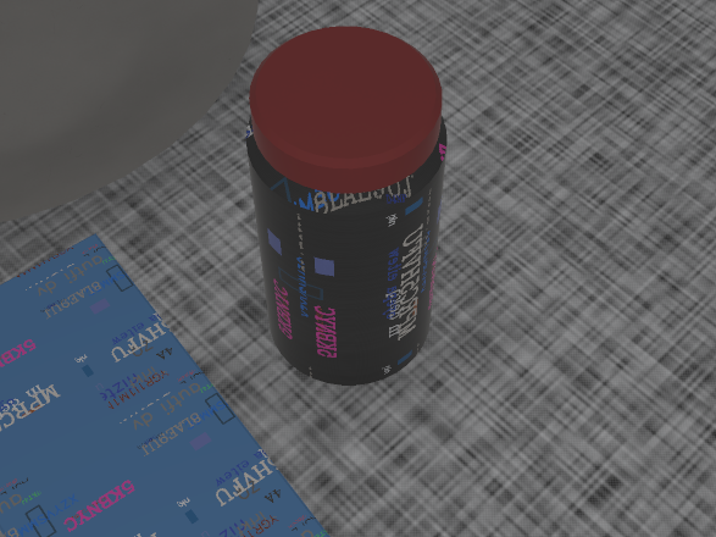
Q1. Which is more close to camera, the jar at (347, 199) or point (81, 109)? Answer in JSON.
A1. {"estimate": "jar at (347, 199)"}

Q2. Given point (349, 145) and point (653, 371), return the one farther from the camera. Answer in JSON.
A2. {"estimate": "point (653, 371)"}

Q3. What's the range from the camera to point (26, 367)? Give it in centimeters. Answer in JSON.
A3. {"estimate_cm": 34.1}

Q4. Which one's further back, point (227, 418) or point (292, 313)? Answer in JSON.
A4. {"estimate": "point (292, 313)"}

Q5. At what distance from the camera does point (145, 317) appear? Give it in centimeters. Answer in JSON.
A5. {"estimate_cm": 35.0}

